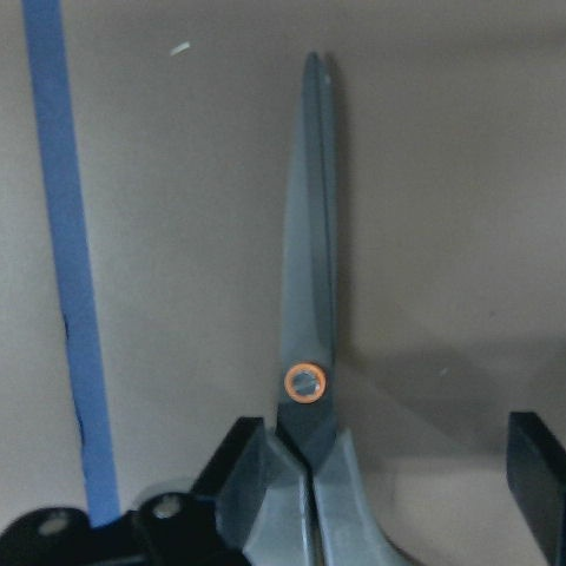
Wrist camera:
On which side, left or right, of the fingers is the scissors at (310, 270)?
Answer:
left
